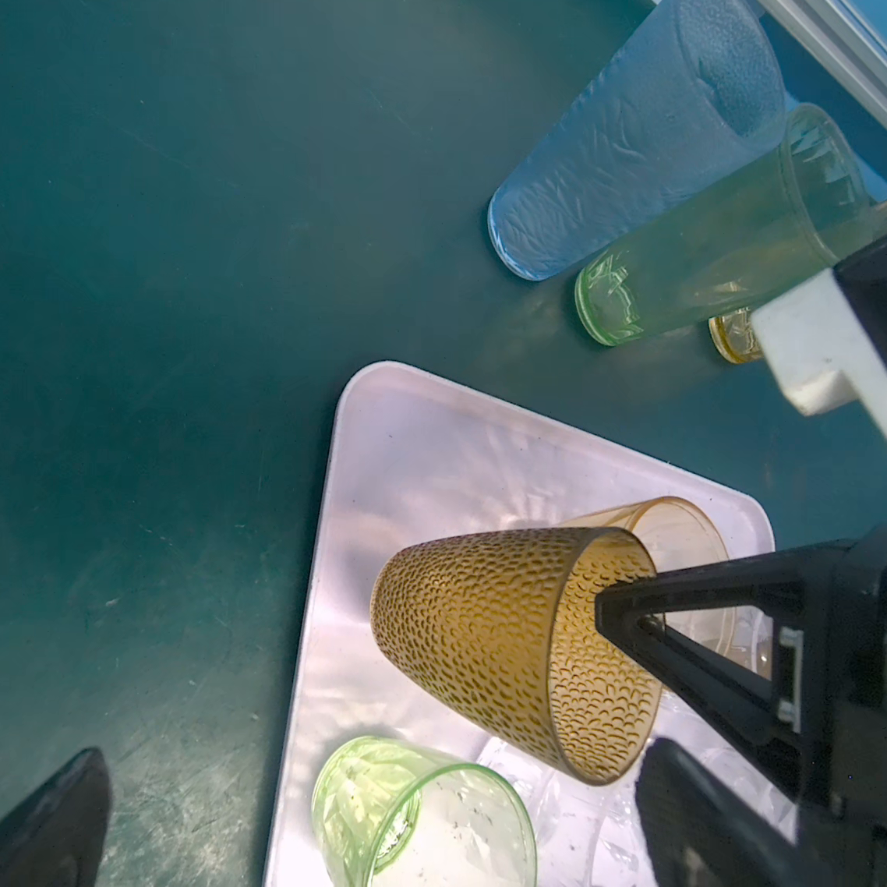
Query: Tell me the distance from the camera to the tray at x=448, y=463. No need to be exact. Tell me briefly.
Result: Roughly 30 centimeters.
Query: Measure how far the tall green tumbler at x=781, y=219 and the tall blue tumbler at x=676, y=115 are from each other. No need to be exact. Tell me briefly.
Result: Roughly 8 centimeters.
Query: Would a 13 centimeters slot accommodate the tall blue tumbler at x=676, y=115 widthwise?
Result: yes
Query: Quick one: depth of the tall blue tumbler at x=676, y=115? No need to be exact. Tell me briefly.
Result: 23 centimeters or so.
